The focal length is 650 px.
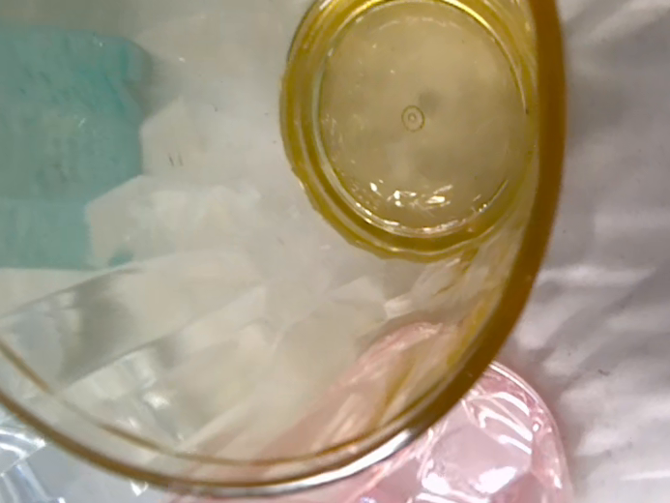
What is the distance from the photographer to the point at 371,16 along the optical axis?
160mm

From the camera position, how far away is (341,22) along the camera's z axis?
6.39 inches

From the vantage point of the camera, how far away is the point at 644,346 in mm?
145

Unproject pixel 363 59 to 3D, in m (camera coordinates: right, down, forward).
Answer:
(0.008, -0.043, 0.162)

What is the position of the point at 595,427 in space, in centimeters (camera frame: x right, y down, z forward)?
(6.5, 4.2, 15.3)

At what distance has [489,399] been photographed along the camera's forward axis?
0.162 metres

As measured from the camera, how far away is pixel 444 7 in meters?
0.152

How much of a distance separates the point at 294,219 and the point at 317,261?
11 mm

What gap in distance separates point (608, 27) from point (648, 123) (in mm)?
22

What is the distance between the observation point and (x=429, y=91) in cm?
15.7

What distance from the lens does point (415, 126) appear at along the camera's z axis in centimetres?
16.0

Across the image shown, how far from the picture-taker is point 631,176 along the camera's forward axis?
141mm

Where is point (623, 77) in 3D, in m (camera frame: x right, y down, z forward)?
(0.065, -0.038, 0.138)

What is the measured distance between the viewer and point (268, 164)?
17.6cm

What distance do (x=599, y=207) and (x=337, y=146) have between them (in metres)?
0.065
